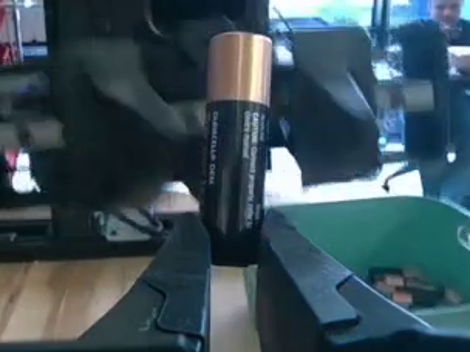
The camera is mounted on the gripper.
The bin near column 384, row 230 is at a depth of 48 cm.
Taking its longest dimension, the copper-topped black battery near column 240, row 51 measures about 5 cm.
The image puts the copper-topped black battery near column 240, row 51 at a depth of 10 cm.
